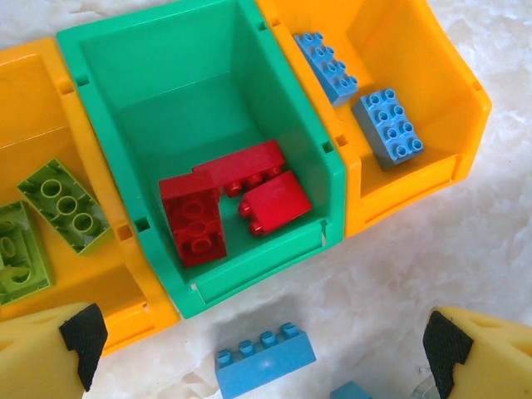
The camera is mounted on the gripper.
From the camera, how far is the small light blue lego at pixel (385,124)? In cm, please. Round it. 27
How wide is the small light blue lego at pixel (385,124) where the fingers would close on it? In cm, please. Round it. 4
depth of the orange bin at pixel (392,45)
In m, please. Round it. 0.27
